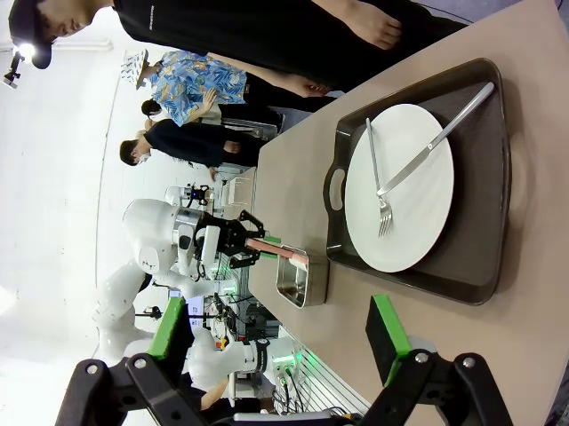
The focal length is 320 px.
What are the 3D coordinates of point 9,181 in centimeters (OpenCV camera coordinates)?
(-417.8, -57.8, 356.4)

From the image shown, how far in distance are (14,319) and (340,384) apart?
5.267 m

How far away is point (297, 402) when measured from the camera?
42.97 inches

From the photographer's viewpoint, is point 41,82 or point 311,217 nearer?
point 311,217

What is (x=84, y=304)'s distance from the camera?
4.070 meters

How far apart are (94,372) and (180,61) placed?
2.140 metres

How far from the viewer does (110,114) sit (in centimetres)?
418.8

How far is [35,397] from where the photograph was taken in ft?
11.541

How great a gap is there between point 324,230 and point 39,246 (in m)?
4.854

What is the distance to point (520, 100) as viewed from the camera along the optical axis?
0.925 ft

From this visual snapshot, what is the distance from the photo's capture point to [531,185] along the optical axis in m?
0.275

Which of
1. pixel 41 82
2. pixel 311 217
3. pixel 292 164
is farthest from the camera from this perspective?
pixel 41 82

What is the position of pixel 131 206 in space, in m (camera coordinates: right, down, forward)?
(-0.346, -0.030, 0.668)

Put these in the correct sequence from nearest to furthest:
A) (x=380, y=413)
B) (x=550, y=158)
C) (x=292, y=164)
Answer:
(x=380, y=413)
(x=550, y=158)
(x=292, y=164)

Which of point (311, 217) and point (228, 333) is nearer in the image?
point (311, 217)

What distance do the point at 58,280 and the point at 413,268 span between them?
5.049 m

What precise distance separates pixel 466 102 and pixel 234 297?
210.7 centimetres

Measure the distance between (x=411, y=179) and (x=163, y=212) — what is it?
0.499m

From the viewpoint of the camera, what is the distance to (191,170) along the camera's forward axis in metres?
4.659

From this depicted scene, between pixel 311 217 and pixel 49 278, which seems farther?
pixel 49 278

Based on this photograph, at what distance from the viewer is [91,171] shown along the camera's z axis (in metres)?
4.115

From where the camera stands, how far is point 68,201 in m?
3.984

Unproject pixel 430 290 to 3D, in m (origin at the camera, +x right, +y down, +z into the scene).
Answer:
(0.186, 0.091, 0.378)
